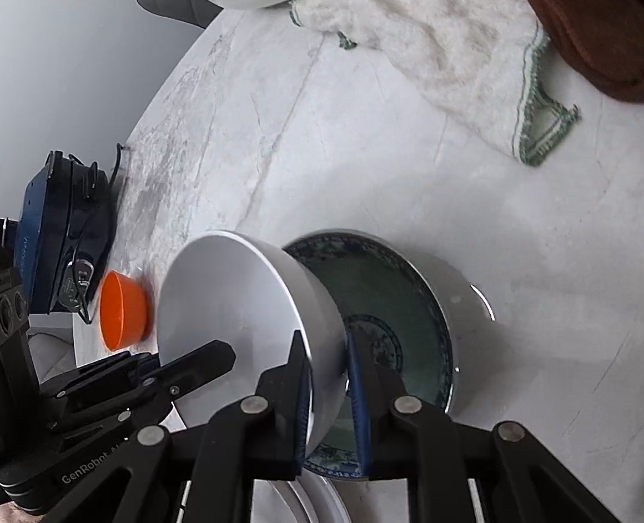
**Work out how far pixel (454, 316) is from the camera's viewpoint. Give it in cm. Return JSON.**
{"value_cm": 19.1}

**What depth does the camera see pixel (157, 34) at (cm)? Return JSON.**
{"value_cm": 66.8}

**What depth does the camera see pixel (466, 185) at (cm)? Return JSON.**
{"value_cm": 19.3}

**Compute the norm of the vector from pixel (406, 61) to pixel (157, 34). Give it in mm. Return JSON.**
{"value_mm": 823}

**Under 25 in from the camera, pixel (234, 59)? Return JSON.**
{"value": true}

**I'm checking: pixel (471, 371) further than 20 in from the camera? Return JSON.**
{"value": false}

